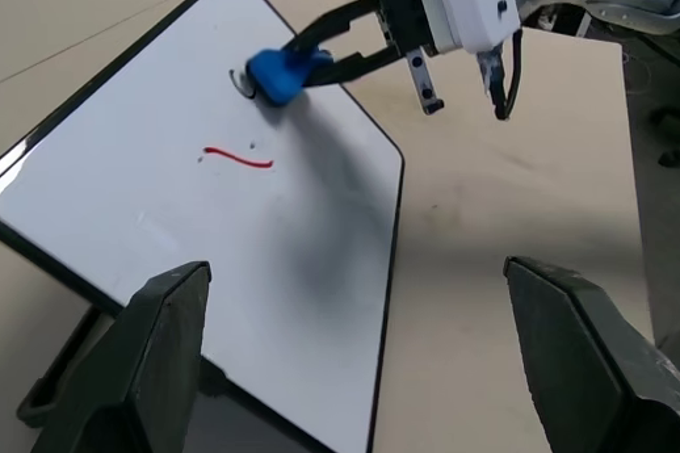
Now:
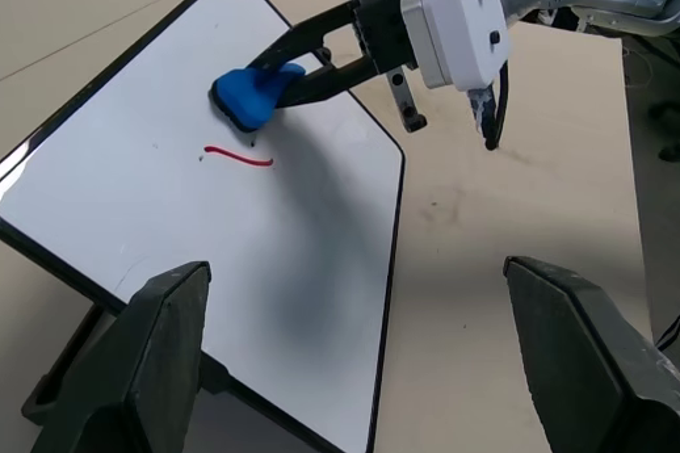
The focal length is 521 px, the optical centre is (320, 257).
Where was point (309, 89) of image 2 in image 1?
moved
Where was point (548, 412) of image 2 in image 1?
on the gripper
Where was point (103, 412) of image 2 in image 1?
on the gripper
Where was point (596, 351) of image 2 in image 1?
on the gripper
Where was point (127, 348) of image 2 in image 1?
on the gripper
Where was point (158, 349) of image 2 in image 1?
on the gripper
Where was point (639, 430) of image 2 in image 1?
on the gripper
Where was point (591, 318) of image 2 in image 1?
on the gripper
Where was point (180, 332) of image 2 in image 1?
on the gripper
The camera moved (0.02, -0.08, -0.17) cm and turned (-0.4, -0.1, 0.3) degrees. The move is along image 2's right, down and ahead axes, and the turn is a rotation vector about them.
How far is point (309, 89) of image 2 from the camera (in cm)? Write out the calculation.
Match in image 1: it moved, so can't triangulate
Estimated depth ≈ 26.2 cm
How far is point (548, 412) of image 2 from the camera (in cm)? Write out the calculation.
Match in image 1: it moves with the camera, so can't triangulate
Estimated depth ≈ 9.7 cm
